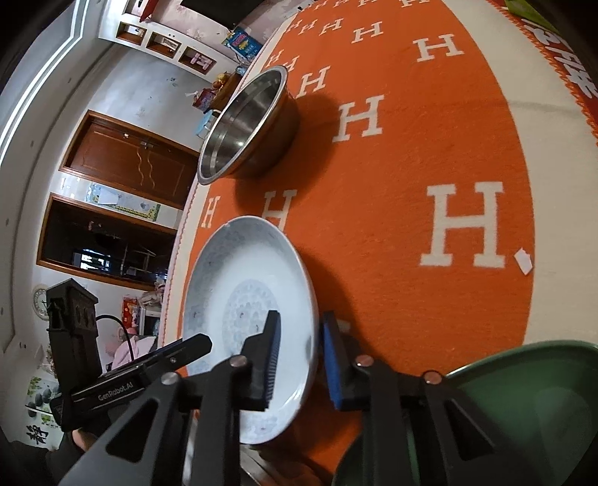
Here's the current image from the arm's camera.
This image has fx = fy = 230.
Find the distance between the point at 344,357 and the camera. Depth: 0.083 m.
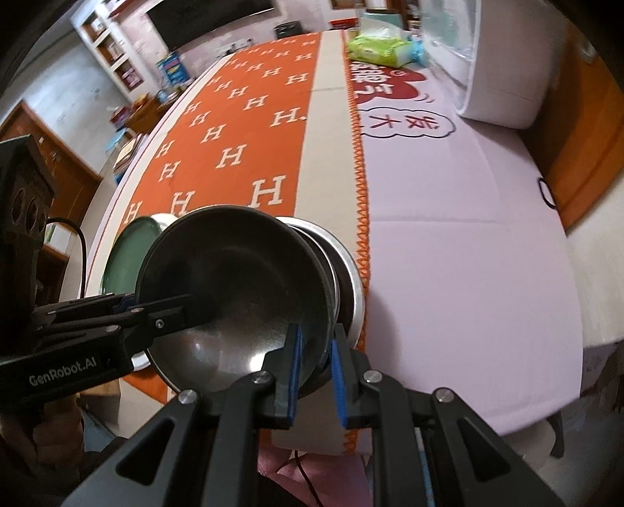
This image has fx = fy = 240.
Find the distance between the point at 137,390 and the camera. Depth: 0.222 m.
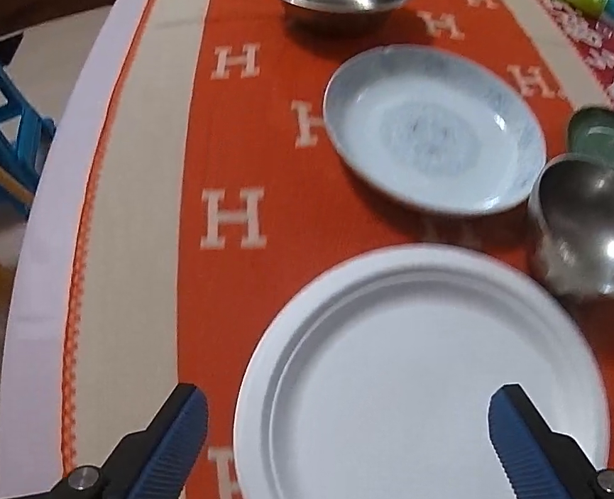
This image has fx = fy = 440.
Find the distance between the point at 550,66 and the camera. Depth: 0.408 m.
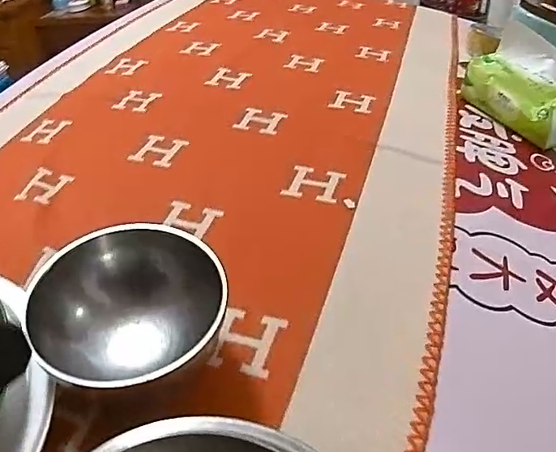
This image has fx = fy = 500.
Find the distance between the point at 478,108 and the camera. Depth: 0.565 m.
